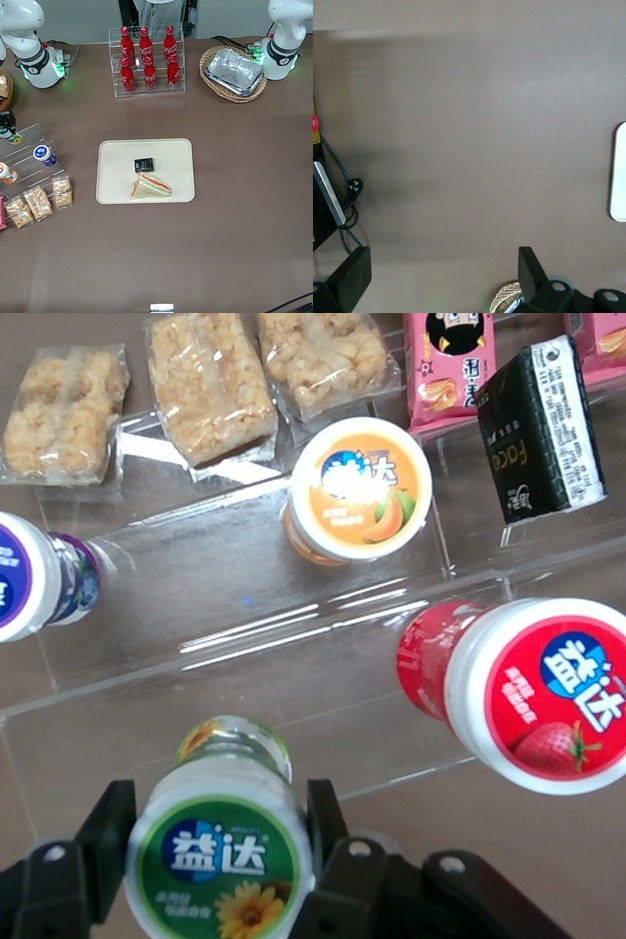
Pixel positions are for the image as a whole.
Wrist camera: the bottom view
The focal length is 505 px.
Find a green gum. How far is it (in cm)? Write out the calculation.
Location: (216, 854)
Edge pixels: (133, 826), (305, 826)
Apparent span = 305 - 133 = 172 px
Real span ≈ 4.6 cm
Depth = focal length · real span / apparent span = 505 · 4.6 / 172 = 13.5 cm
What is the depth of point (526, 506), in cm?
24.2
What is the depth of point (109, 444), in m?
0.325
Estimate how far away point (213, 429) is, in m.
0.311
